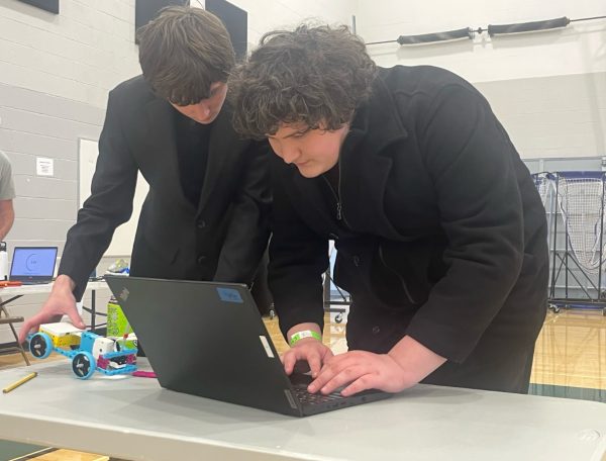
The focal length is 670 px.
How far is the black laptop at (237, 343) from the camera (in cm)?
85.5
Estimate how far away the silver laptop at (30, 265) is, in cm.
417.2
